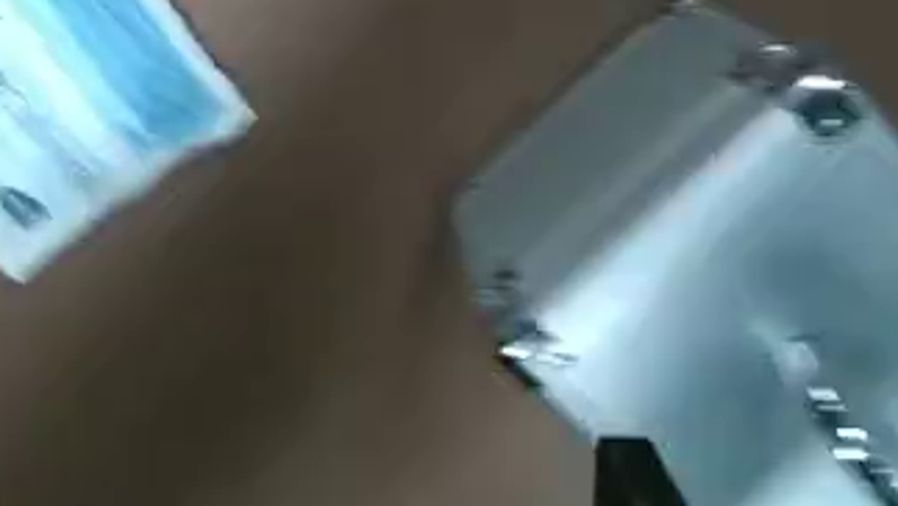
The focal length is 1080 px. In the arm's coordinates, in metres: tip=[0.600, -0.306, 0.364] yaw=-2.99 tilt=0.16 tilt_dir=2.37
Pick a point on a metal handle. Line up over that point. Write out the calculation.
Metal handle: pixel (857, 440)
Spot straight below the gripper: (261, 16)
Gap right in the picture ≈ 0.219 m
Gap up in the picture ≈ -0.137 m
Picture right, in the arm's axes = (cos(yaw), sin(yaw)) = (cos(-2.99), sin(-2.99)) = (-0.989, -0.151)
Picture up, in the arm's axes = (-sin(yaw), cos(yaw)) = (0.151, -0.989)
Move = gap right × picture right + gap up × picture up = 0.219 × (-0.989, -0.151) + (-0.137) × (0.151, -0.989) = (-0.237, 0.102) m
Goal = tip + move = (0.600, -0.306) + (-0.237, 0.102) = (0.363, -0.204) m
Length of the move = √((-0.237)² + 0.102²) = 0.258 m
Lined up to begin with (within 0.02 m)? 0.258 ≥ 0.02, so no
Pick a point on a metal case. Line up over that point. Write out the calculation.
Metal case: pixel (721, 265)
Spot straight below the gripper: (261, 16)
Gap right in the picture ≈ 0.161 m
Gap up in the picture ≈ -0.065 m
Picture right, in the arm's axes = (cos(yaw), sin(yaw)) = (cos(-2.99), sin(-2.99)) = (-0.989, -0.151)
Picture up, in the arm's axes = (-sin(yaw), cos(yaw)) = (0.151, -0.989)
Move = gap right × picture right + gap up × picture up = 0.161 × (-0.989, -0.151) + (-0.065) × (0.151, -0.989) = (-0.169, 0.040) m
Goal = tip + move = (0.600, -0.306) + (-0.169, 0.040) = (0.431, -0.266) m
Length of the move = √((-0.169)² + 0.040²) = 0.174 m
Lined up to begin with (within 0.02 m)? 0.174 ≥ 0.02, so no
